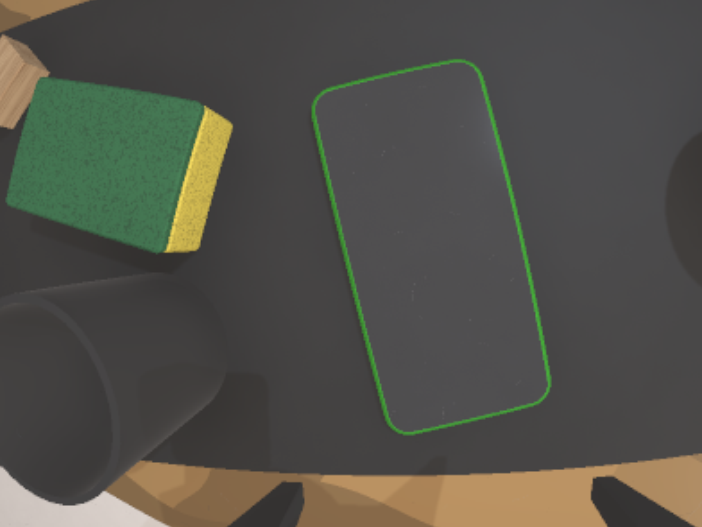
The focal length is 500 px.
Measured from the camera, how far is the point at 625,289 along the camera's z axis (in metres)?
0.206

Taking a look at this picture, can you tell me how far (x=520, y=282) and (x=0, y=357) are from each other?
21.7 cm

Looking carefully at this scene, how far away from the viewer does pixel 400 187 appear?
209 millimetres

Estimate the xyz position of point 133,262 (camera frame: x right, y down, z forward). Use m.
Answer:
(-0.110, -0.002, 0.235)

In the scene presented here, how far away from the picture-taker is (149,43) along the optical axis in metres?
0.230

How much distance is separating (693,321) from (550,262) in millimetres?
84

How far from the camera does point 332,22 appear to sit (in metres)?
0.218

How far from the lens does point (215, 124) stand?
0.673 ft

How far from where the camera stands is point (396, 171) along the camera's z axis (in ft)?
0.686

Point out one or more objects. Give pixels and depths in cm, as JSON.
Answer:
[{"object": "phone", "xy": [432, 246], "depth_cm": 20.9}, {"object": "sponge", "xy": [119, 164], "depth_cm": 19.2}]

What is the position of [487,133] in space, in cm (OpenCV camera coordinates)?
(5.8, -5.7, 20.4)

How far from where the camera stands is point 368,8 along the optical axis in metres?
0.216

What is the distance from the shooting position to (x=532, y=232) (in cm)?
21.1
